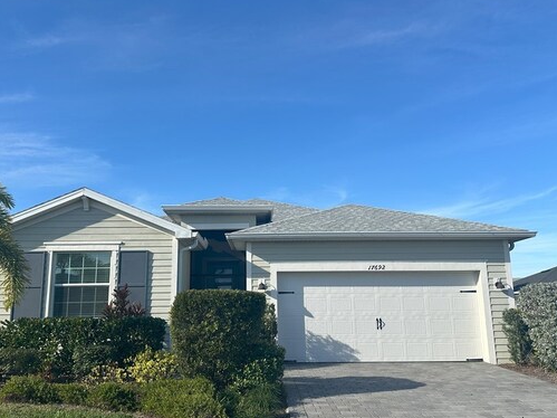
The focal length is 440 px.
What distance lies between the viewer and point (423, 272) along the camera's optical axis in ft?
38.9

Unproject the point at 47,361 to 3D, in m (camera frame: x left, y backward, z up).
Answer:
(4.58, -8.55, -3.02)

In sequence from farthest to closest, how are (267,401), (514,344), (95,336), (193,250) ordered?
1. (193,250)
2. (514,344)
3. (95,336)
4. (267,401)

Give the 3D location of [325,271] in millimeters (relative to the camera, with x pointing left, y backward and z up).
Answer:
(-1238, -11761, -1656)

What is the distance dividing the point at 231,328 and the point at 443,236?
6.99 m

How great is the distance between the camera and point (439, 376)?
31.8 feet

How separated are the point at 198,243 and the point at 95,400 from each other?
5.93 m

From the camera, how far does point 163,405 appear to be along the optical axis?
19.2ft

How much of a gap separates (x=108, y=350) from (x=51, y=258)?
3.63m

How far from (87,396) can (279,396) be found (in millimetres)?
3047

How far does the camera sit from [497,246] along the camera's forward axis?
39.5ft

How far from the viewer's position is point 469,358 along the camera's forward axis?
11.5 meters

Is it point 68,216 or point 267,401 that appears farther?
point 68,216

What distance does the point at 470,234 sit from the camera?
1176 centimetres

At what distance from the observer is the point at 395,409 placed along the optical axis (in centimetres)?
690

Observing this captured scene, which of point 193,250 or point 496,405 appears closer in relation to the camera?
point 496,405

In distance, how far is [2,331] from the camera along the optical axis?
9281 millimetres

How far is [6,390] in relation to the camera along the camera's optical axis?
21.6ft

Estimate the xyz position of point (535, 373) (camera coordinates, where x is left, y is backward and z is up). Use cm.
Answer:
(-581, -1011, -374)

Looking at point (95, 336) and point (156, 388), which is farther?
point (95, 336)

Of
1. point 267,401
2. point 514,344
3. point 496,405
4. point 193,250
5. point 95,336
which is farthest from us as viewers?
point 193,250

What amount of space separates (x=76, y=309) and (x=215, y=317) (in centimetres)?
565

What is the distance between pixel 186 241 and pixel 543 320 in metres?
8.76
